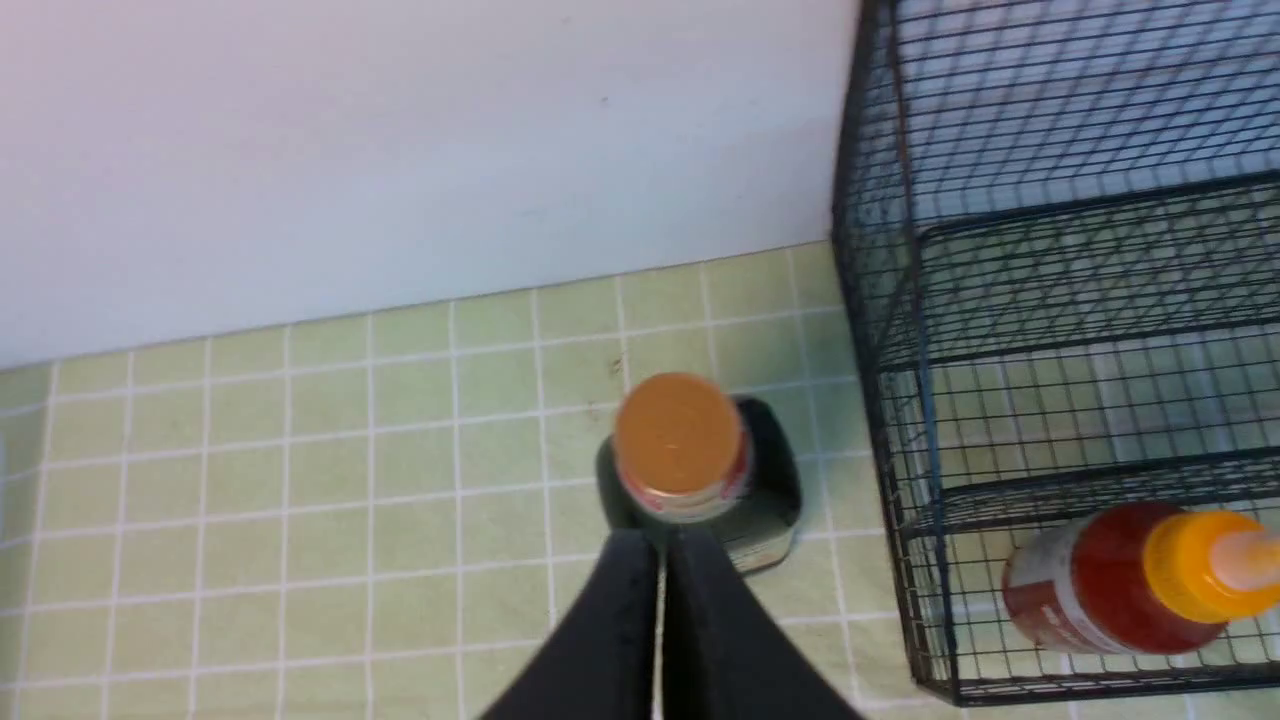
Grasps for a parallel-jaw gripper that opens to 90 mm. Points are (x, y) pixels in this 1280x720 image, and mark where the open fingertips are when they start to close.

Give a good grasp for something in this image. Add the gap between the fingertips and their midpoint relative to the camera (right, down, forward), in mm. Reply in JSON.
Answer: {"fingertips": [[655, 345], [726, 582]], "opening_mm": 72, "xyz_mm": [13, 25, 257]}

